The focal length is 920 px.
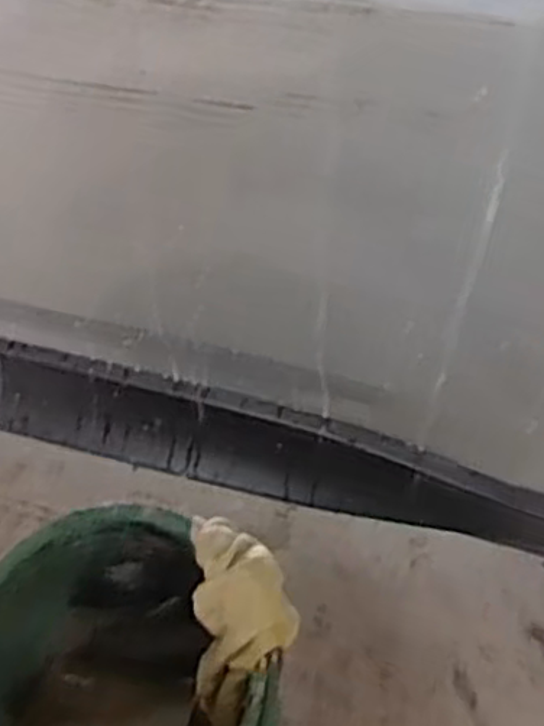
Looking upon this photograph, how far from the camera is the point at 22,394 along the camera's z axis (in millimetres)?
777

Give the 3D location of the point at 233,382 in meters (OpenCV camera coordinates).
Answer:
(-0.029, 0.014, 0.707)

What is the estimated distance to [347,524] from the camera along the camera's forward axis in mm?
1111

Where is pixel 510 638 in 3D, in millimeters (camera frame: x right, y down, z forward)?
(259, 297, 1031)

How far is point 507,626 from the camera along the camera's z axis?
3.410 ft

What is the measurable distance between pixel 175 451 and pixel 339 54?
42.7cm

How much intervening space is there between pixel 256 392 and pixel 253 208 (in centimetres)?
22.4

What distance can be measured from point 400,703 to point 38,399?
516mm

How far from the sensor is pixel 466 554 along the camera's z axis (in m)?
1.095

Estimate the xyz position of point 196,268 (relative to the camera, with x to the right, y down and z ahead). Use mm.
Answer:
(-47, -60, 568)

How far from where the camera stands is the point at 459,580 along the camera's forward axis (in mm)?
1079

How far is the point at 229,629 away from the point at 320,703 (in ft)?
0.711

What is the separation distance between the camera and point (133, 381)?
735 millimetres

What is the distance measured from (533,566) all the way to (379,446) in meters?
0.472

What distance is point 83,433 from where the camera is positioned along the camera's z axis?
0.775 meters

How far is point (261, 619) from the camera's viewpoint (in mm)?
836

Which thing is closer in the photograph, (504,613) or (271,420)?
(271,420)

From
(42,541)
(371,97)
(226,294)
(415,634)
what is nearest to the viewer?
(371,97)

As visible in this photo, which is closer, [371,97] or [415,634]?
[371,97]

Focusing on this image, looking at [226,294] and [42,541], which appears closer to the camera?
[226,294]

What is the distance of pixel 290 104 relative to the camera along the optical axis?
1.456ft

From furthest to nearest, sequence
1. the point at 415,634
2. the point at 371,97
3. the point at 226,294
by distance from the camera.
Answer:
the point at 415,634 > the point at 226,294 > the point at 371,97

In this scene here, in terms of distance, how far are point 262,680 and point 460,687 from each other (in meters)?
0.307
